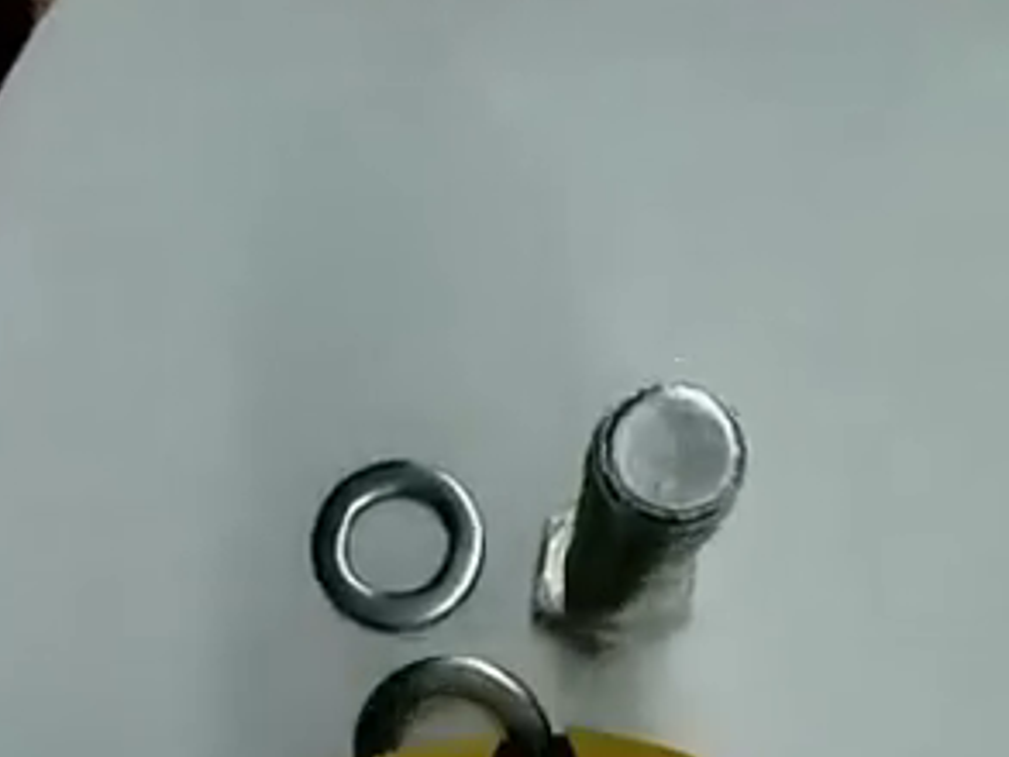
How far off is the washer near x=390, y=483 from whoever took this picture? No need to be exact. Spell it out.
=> six inches
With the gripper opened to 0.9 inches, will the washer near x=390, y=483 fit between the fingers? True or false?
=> false
